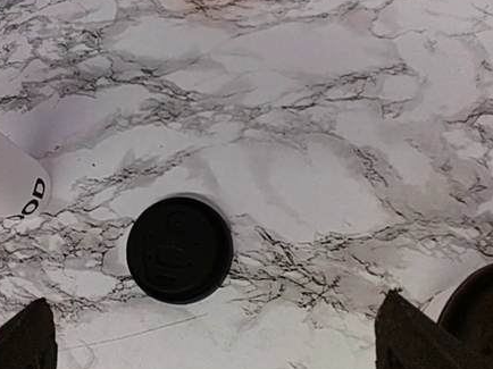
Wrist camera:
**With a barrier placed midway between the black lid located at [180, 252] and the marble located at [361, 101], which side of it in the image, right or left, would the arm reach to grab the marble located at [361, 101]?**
Right

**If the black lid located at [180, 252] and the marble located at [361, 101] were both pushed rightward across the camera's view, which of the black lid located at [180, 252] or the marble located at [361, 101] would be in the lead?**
The marble

